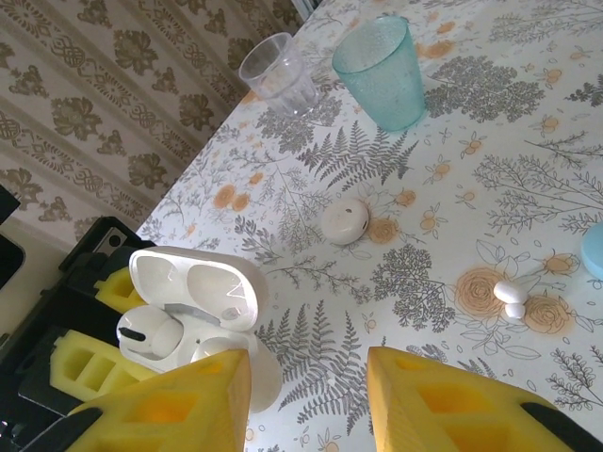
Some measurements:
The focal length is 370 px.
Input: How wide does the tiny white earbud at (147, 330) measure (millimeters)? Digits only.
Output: 21
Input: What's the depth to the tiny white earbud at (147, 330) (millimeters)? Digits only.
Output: 119
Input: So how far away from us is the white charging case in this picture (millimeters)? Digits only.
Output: 115
